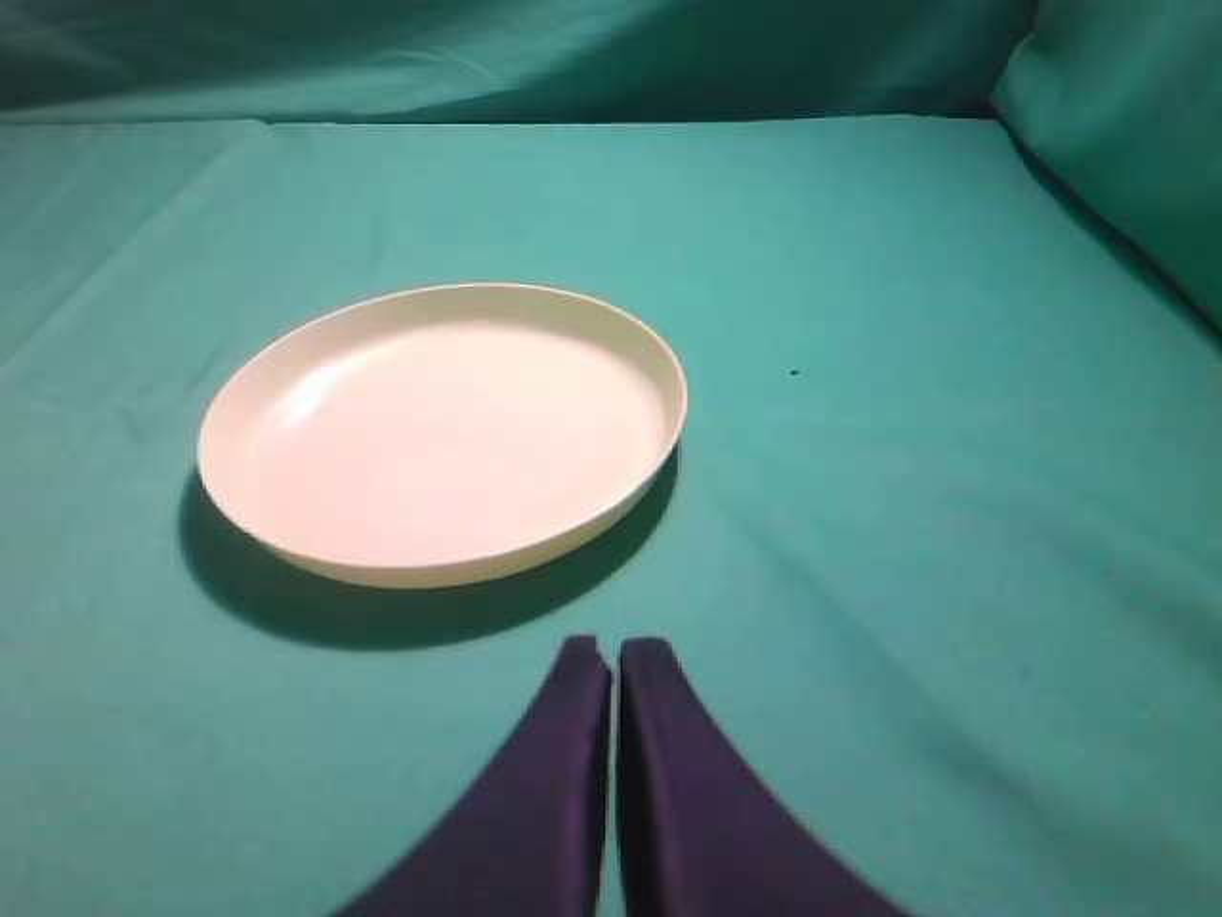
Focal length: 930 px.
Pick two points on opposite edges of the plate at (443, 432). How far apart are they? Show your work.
Real size ≈ 18.2 cm
Edges: (201, 476), (687, 395)
Size in pixels = √((687 - 201)² + (476 - 395)²) = 493 px
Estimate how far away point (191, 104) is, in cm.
71.2
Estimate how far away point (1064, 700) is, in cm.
27.3
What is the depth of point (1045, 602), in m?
0.302
